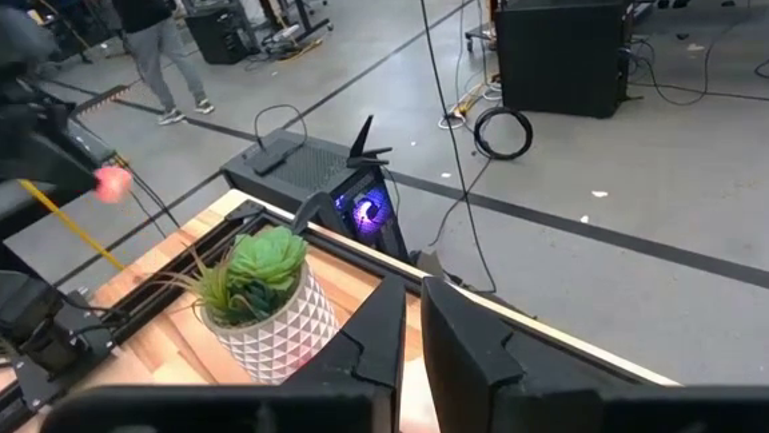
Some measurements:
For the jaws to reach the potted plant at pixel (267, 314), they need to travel 12.4cm to the left, 19.8cm down and 29.8cm forward.
